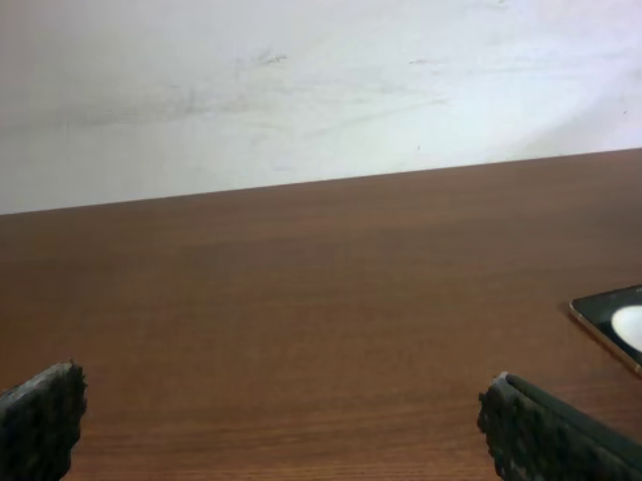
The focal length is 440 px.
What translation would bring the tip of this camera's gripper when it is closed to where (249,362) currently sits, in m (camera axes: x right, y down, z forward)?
(-0.047, 0.059, 0.233)

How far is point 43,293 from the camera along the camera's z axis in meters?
0.436

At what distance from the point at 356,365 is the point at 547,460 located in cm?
24.1

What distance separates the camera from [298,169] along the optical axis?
0.613m

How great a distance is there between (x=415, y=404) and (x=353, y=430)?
0.044 m

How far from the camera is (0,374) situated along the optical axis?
33.6cm

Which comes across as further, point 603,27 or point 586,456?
point 603,27

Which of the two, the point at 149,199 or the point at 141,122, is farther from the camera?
the point at 149,199

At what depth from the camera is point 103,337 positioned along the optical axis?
0.367 metres

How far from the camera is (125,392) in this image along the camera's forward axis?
0.312 metres

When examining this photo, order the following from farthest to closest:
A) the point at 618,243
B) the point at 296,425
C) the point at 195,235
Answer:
the point at 195,235, the point at 618,243, the point at 296,425

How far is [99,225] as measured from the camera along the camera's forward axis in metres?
0.564

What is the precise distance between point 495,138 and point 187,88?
1.355ft

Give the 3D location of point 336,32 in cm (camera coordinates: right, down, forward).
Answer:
(1.8, -25.1, 52.6)

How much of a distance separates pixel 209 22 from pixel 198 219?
240 mm

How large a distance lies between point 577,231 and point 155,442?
0.422 m

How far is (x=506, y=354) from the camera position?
31.5 cm

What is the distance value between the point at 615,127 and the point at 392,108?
297 mm

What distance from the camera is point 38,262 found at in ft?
1.619

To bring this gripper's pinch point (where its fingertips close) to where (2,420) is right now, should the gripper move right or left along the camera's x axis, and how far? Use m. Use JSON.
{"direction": "left", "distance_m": 0.045}

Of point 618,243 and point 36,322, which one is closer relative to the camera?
point 36,322

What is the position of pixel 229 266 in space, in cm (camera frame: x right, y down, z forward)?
(-9.6, 2.7, 44.7)

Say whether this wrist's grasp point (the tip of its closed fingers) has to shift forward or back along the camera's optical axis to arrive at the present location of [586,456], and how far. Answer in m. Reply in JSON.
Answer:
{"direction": "back", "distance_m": 0.024}

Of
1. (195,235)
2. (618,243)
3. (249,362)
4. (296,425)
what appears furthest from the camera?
(195,235)

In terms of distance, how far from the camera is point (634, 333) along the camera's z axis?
0.311 meters

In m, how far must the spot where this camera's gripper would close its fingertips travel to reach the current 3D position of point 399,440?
0.196

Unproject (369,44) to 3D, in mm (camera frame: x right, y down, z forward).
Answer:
(59, -239, 534)
